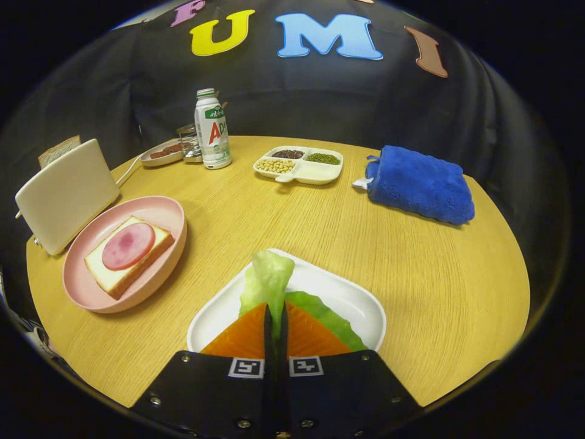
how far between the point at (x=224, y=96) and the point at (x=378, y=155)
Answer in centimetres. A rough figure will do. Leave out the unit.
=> 61
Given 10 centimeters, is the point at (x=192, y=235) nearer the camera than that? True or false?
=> false
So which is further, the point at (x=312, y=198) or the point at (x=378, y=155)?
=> point at (x=378, y=155)
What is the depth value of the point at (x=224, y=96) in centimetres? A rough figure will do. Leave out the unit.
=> 60
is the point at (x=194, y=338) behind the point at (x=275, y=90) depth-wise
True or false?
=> false
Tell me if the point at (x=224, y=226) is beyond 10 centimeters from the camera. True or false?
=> true
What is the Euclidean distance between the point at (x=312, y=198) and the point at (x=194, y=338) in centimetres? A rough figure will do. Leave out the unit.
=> 26
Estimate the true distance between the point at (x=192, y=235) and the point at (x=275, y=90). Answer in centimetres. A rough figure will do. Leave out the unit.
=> 63
